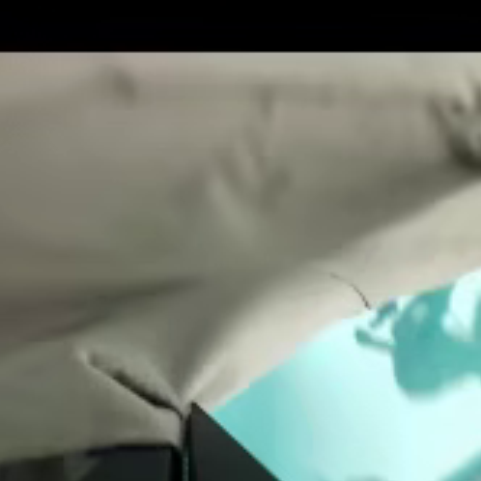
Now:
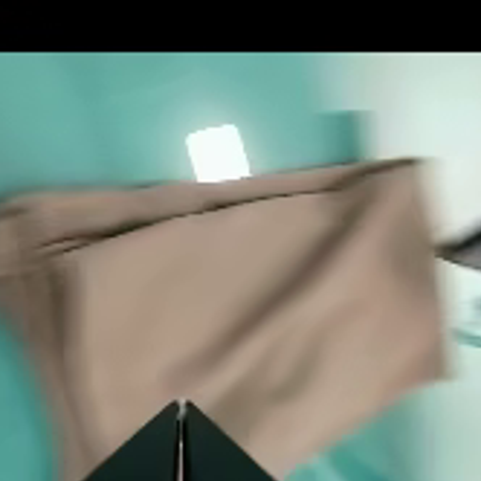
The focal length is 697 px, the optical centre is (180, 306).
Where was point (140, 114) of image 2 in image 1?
out of view
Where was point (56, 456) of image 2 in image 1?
out of view
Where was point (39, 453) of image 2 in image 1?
out of view
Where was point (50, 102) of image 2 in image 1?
out of view
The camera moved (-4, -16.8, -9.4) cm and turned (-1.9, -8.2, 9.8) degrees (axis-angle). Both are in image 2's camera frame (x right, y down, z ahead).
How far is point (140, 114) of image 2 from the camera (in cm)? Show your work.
In image 1: out of view, so can't triangulate
Depth by eye ≈ 39.4 cm
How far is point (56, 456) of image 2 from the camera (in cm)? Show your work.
In image 1: out of view, so can't triangulate
Depth by eye ≈ 36.5 cm
